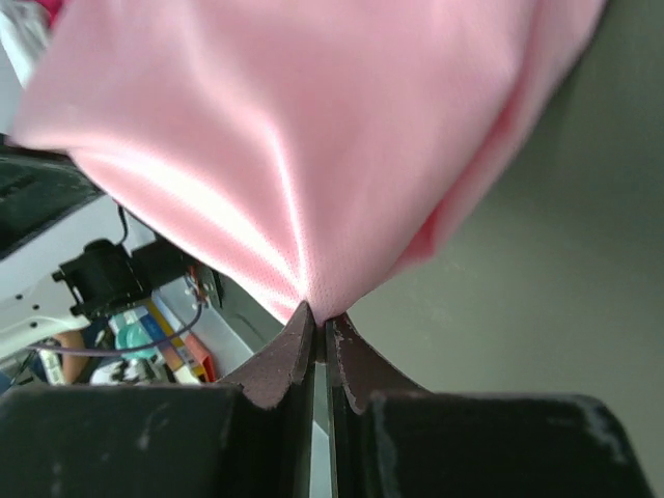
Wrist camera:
Q1. The surface at 52,178: how much farther than the pink t-shirt near 311,135?
A1. 6.8 centimeters.

Q2. How distant is the surface at 203,309 from the pink t-shirt near 311,135?
A2. 56.8 centimeters.

Q3. The surface at 127,288 is how far from the camera?
A3. 49.8 centimeters.

Q4. Give an estimate of the distance between the surface at 169,418 and the surface at 314,106.
A4. 11.9 centimeters.

Q5. Distance of the surface at 172,199 from the lens?
A5. 16.4 centimeters.

